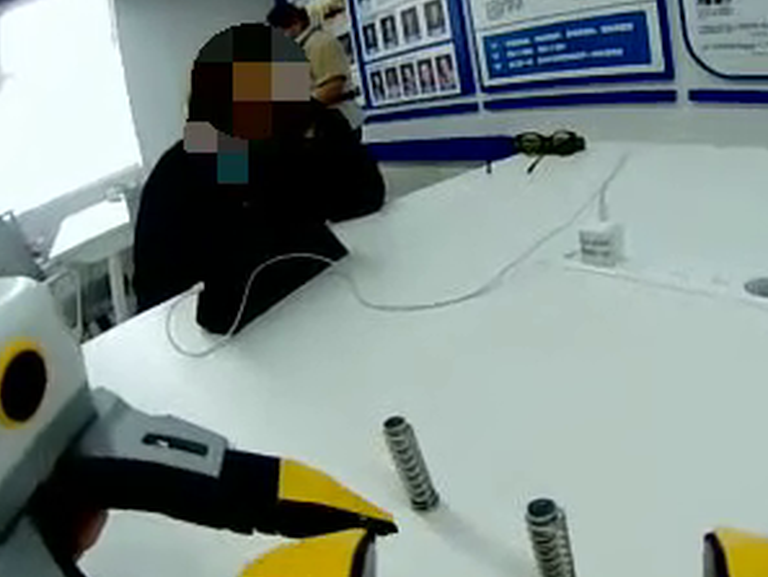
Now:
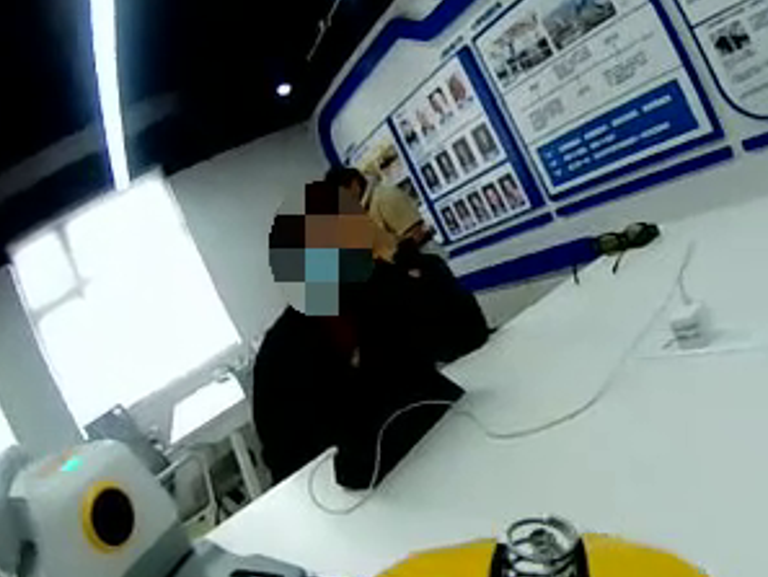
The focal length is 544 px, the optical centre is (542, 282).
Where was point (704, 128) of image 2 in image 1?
[656, 65]
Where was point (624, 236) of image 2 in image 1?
[548, 140]
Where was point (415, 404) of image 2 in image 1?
[292, 255]
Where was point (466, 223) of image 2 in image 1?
[392, 92]
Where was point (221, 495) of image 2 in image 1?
[88, 319]
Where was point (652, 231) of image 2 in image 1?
[578, 144]
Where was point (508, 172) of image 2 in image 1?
[448, 52]
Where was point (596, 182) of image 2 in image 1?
[532, 85]
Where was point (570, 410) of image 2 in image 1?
[453, 296]
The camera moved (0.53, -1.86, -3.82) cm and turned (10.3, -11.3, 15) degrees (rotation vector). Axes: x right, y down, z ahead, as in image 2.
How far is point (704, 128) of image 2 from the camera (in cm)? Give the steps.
Match in image 1: (656, 65)
Lens distortion: too large to triangulate
Depth ≈ 232.0 cm
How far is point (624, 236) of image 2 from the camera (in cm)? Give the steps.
Match in image 1: (548, 140)
Lens distortion: small
With the camera's turn undone = (548, 140) rotated by (-10.3, 11.3, -15) degrees = (630, 228)
Parallax in y = 228 - 236 = -8 px, too small to triangulate
Depth ≈ 116.6 cm
